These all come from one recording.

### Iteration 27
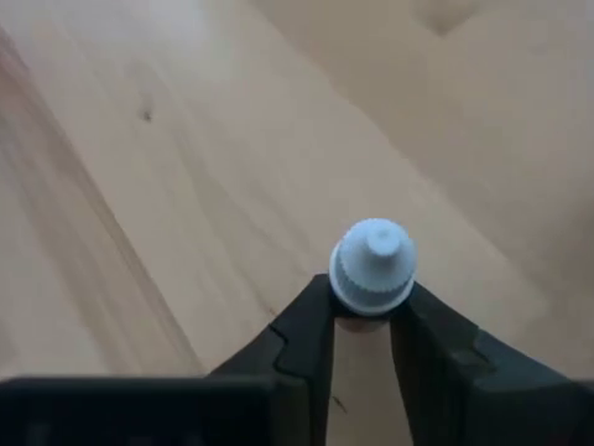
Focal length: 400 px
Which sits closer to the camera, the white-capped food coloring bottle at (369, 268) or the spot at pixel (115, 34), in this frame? the white-capped food coloring bottle at (369, 268)
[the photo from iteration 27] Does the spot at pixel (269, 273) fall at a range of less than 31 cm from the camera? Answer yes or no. yes
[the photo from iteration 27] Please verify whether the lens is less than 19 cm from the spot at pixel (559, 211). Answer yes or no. yes

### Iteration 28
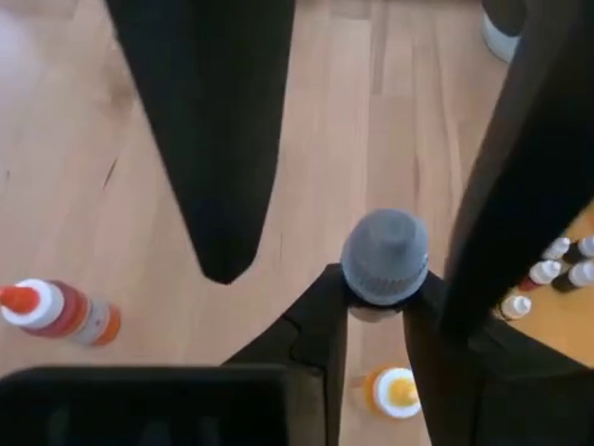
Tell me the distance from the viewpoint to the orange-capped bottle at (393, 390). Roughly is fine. approx. 22 cm

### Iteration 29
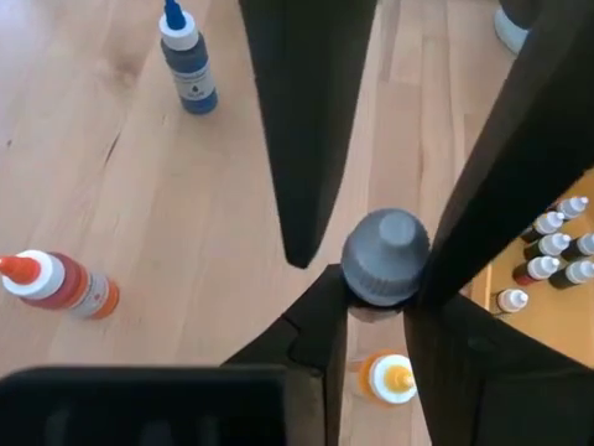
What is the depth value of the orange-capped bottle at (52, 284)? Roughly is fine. approx. 25 cm
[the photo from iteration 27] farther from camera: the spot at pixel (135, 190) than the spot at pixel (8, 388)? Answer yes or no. yes

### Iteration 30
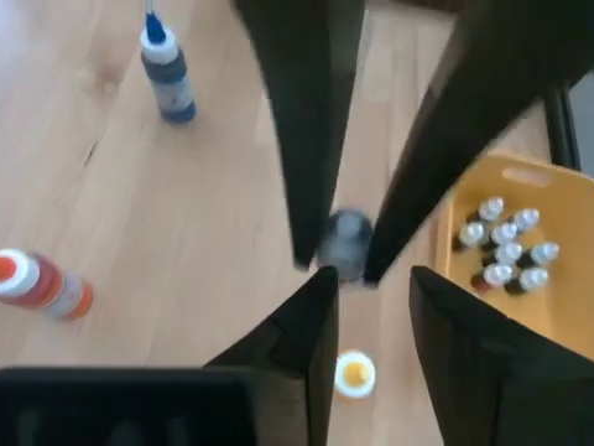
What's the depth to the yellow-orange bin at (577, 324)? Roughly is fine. approx. 33 cm
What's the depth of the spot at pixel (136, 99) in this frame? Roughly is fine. approx. 42 cm
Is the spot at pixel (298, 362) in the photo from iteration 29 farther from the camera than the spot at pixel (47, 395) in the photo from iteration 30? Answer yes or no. yes

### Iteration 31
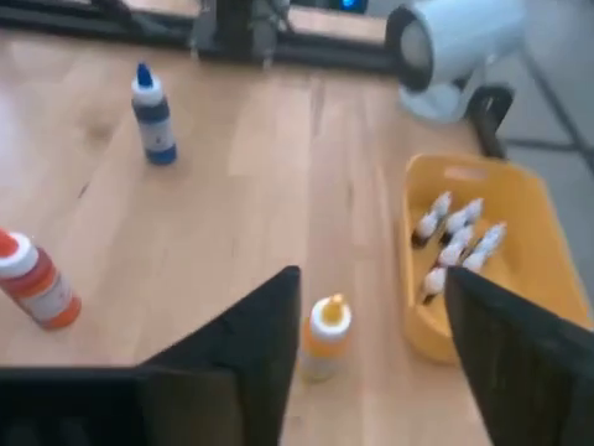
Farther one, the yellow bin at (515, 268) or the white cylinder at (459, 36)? the white cylinder
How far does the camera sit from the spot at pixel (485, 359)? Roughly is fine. approx. 8 cm
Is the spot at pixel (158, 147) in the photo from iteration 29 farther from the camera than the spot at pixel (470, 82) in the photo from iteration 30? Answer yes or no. yes
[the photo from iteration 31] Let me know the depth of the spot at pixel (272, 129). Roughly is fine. approx. 53 cm
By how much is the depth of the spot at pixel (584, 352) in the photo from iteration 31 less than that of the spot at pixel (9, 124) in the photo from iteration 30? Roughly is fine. 34 cm
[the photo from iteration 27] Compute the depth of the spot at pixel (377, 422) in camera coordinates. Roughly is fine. approx. 11 cm
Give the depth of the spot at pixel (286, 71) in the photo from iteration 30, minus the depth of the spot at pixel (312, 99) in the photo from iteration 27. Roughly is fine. -8 cm
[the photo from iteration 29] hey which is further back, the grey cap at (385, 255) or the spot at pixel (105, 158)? the spot at pixel (105, 158)
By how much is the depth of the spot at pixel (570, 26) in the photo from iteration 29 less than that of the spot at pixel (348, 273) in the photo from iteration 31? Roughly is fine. 36 cm
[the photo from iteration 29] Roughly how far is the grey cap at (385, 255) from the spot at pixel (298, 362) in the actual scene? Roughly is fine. approx. 3 cm
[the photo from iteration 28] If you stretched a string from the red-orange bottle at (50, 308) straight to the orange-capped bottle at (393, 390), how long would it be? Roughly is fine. approx. 21 cm
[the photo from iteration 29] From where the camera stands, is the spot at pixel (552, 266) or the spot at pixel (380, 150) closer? the spot at pixel (552, 266)
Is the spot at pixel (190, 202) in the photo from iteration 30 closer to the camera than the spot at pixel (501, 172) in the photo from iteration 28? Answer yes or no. no
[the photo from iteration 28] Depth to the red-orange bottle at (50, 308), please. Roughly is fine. approx. 25 cm
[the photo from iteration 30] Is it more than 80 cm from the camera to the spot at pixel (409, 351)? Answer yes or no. no
